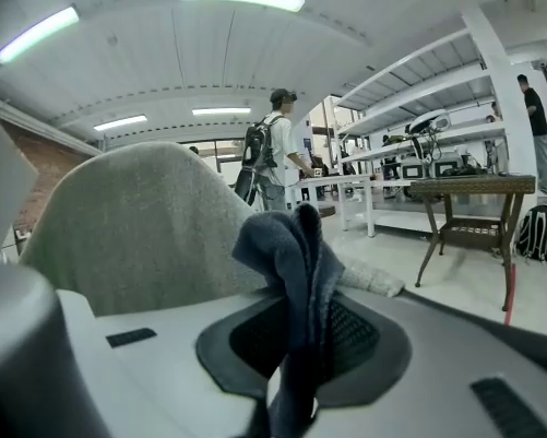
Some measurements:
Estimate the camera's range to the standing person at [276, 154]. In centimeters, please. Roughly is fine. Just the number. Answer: 148
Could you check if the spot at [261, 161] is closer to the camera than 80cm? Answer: no
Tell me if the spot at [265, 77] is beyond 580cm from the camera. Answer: no
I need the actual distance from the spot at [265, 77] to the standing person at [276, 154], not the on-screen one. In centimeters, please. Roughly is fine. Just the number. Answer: 235
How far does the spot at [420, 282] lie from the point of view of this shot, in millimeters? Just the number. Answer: 779
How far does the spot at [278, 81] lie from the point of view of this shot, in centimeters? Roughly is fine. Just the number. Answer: 271
